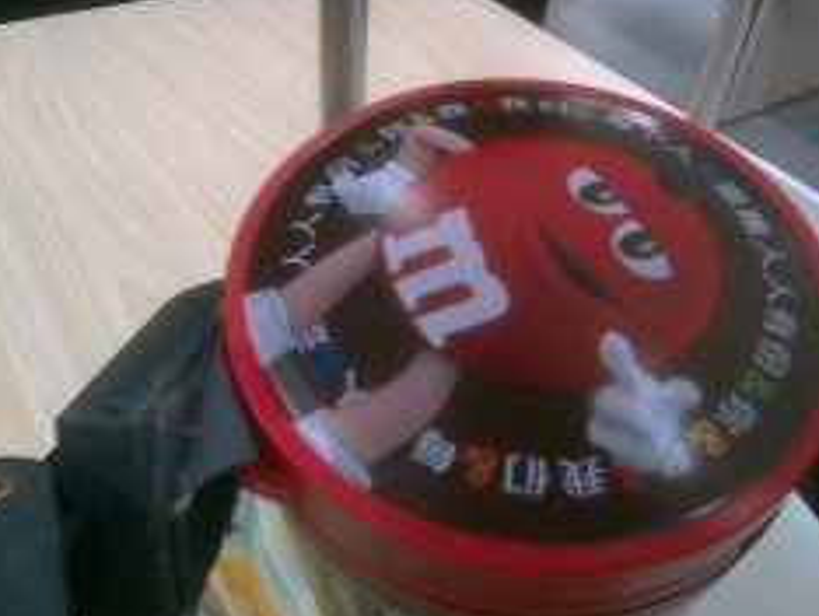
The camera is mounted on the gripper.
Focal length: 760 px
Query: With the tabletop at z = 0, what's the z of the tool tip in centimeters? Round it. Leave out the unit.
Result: 16
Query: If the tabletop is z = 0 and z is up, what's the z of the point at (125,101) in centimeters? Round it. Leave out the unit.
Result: 0
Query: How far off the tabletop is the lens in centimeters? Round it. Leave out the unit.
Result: 24
